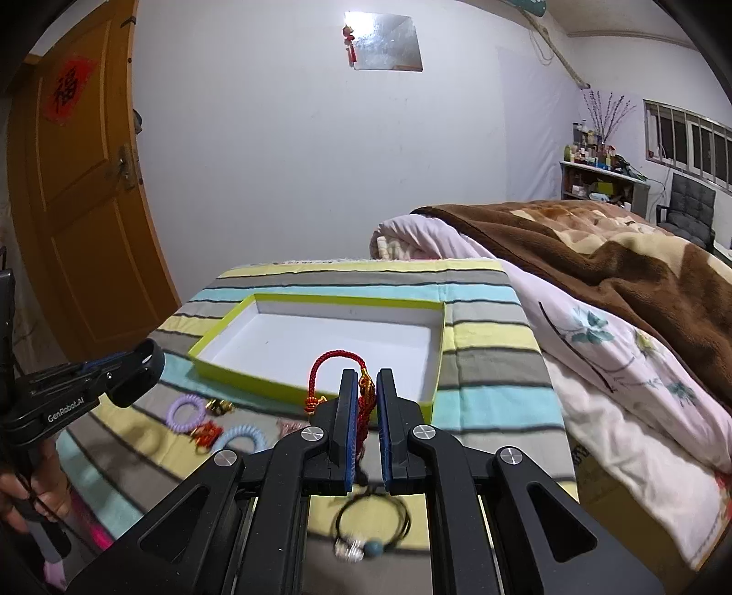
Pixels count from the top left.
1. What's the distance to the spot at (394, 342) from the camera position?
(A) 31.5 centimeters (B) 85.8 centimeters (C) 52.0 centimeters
(A)
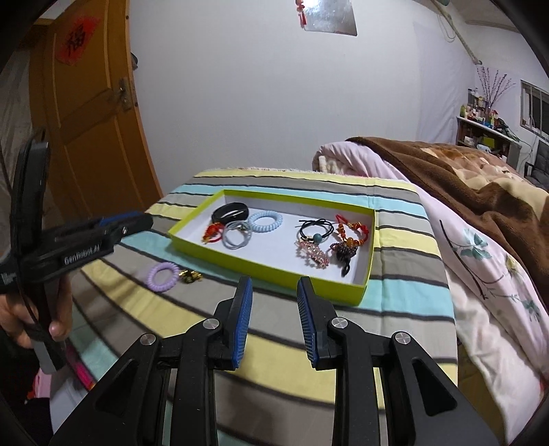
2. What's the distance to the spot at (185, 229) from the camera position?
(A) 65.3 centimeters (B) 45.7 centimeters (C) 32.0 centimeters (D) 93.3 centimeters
(C)
